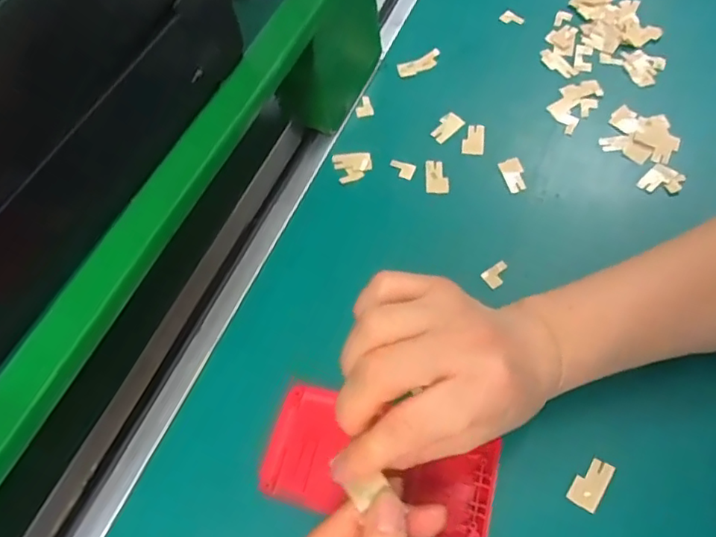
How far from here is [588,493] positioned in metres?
0.303

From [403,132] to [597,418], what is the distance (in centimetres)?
24.2

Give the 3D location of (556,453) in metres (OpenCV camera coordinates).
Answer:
(0.130, 0.120, 0.372)

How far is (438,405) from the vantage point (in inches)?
8.97

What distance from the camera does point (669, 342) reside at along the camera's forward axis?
0.969 feet

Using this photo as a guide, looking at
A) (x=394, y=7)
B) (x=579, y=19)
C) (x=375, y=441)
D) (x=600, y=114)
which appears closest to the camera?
(x=375, y=441)

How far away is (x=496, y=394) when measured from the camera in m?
0.231

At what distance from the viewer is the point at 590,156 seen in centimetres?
40.6

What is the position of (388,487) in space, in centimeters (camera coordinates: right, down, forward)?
(1.3, 9.0, 23.9)

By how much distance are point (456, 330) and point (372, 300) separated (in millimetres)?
39

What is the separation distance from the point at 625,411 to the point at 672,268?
0.394 ft

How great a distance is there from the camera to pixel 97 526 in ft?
1.054

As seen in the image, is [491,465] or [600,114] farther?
[600,114]

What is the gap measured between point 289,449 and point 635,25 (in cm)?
41.1

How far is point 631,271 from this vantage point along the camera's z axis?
0.302 metres

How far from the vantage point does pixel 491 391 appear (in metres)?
0.230

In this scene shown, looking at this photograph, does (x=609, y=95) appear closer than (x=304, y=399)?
No

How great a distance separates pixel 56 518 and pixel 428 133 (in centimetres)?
33.2

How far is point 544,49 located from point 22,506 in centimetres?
46.3

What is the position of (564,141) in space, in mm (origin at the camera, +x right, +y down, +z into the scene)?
(151, -93, 413)

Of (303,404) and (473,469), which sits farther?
(303,404)

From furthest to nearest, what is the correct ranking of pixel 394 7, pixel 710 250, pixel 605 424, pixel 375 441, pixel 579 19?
pixel 394 7, pixel 579 19, pixel 605 424, pixel 710 250, pixel 375 441

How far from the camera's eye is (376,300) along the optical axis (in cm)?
25.0
